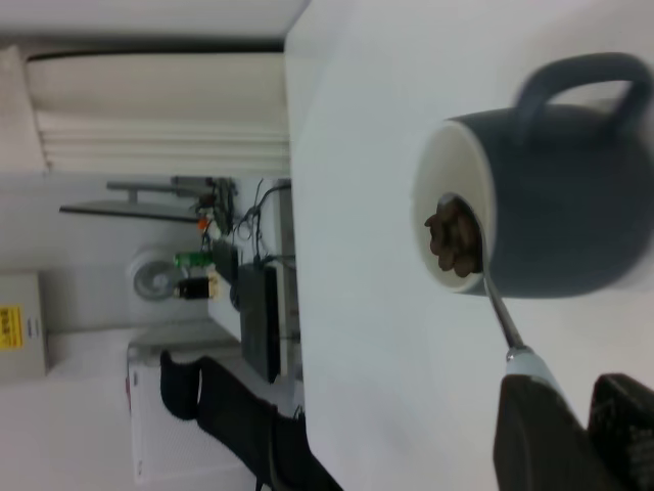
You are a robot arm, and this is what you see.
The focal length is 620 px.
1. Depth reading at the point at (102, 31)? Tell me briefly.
I'd say 800 millimeters.
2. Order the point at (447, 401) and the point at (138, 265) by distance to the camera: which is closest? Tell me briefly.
The point at (447, 401) is in front.
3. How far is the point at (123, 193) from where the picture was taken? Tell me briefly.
Maybe 2308 millimeters.
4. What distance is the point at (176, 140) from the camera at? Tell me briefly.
It's about 860 millimeters away.
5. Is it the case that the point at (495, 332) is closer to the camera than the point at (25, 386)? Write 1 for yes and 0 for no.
1
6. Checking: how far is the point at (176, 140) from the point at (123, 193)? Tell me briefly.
approx 1545 millimeters
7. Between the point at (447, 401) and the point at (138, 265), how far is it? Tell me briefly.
It comes to 2515 millimeters.
